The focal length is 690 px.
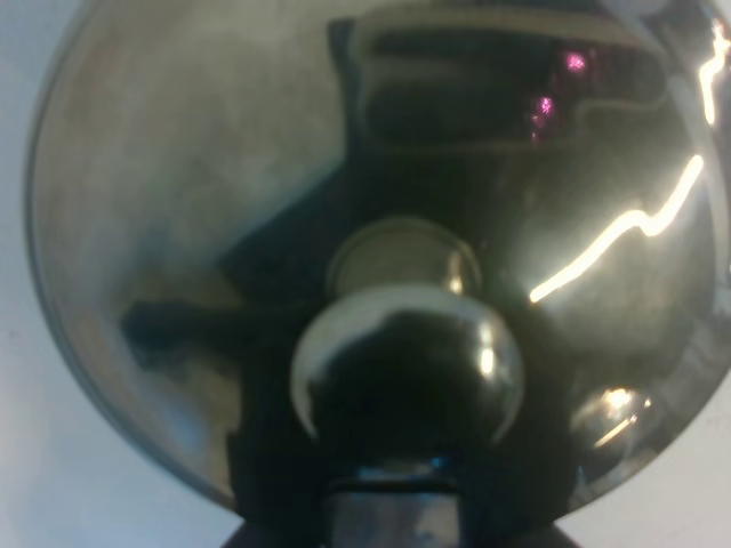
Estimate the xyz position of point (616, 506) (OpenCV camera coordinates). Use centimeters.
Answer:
(7.8, 7.3, 21.8)

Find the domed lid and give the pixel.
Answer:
[206,204]

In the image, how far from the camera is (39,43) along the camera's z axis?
0.563 ft

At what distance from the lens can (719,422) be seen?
202mm

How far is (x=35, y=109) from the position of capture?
177mm

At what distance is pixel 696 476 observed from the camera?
0.690 ft

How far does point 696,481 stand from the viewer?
0.211m

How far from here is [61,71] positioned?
173 millimetres

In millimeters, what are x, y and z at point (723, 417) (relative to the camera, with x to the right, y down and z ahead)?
(103, 42, 201)

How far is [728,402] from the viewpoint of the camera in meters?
0.197

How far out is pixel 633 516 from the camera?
8.56 inches
